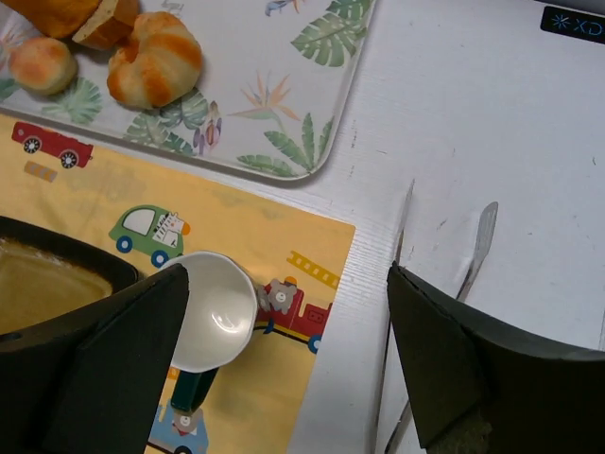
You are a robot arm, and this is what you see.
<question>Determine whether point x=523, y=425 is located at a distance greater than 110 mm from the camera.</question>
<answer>No.</answer>
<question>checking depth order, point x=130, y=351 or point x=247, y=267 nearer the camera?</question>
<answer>point x=130, y=351</answer>
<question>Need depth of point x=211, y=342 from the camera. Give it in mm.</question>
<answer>263</answer>
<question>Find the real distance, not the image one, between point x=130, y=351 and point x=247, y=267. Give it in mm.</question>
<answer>276</answer>
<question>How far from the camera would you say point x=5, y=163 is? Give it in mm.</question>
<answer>419</answer>
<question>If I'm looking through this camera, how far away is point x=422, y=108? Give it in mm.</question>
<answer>404</answer>
